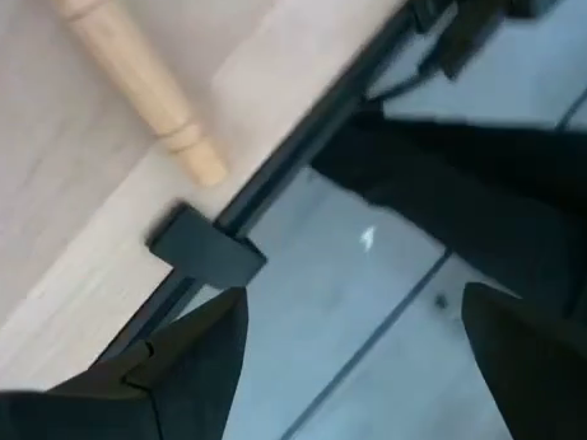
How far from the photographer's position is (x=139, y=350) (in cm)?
7.2

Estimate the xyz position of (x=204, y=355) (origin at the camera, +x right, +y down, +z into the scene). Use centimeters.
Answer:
(-1.6, 2.5, 7.6)

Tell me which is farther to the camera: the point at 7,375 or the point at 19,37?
the point at 7,375

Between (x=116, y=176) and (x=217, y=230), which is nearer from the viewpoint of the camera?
(x=116, y=176)

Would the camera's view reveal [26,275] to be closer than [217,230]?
Yes

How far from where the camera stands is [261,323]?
46.65 inches

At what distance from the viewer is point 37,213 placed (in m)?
0.147

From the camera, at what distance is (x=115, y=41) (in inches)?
5.12

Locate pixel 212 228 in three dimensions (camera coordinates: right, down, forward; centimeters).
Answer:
(-3.5, 0.4, 18.0)

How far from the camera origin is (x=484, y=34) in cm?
17.1

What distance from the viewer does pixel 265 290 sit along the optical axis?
113.6 centimetres

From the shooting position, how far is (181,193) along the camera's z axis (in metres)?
0.172

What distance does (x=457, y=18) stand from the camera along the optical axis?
0.176 metres

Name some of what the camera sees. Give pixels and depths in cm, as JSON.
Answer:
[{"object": "wooden tool handle", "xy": [140, 88], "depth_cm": 13.7}, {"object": "black frame rail", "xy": [274, 185], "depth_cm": 19.4}]

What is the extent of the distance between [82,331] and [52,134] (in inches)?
3.31

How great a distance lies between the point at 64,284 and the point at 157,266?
1.38 inches

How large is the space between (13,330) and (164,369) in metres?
0.130

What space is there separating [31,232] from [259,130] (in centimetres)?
9.3
